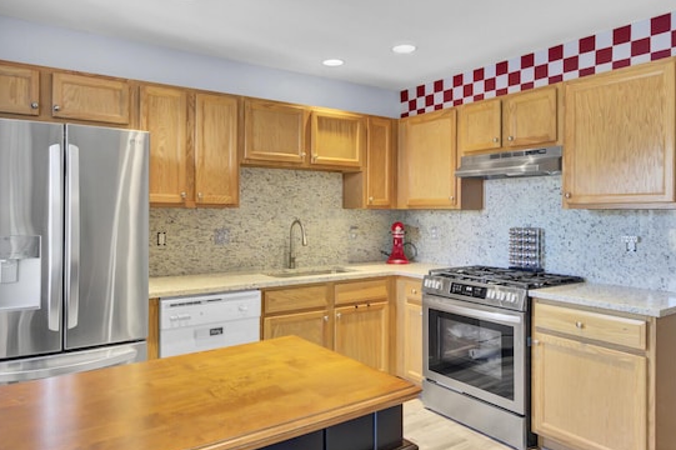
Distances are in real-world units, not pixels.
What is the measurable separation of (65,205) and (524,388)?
8.69ft

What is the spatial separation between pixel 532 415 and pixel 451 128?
205 centimetres

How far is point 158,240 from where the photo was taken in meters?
3.33

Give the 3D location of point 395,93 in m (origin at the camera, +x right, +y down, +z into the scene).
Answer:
(0.53, -1.22, 4.50)

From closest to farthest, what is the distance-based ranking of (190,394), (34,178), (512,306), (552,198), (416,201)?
1. (190,394)
2. (34,178)
3. (512,306)
4. (552,198)
5. (416,201)

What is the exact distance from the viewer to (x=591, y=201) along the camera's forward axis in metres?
2.80

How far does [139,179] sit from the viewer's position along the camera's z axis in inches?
102

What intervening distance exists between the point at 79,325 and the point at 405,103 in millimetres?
3246

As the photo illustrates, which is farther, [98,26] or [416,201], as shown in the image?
[416,201]

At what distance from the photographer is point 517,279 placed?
306 centimetres

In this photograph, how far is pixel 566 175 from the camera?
2.93 meters

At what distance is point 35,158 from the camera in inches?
90.3

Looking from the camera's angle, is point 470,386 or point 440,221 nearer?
point 470,386

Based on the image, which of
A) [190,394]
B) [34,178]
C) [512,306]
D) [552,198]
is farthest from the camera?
[552,198]

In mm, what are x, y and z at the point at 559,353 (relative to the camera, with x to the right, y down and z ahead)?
(1194, 692, 2653)

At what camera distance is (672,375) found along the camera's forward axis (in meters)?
2.42

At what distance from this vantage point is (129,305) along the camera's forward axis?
2.57 meters

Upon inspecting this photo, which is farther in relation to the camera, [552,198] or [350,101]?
[350,101]

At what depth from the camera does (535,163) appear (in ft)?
9.95

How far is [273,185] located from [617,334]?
2.53 metres

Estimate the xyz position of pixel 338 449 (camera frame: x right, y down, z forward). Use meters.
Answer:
(0.00, 0.55, 1.20)

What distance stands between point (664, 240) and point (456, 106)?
164 cm

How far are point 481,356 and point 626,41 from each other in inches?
82.0
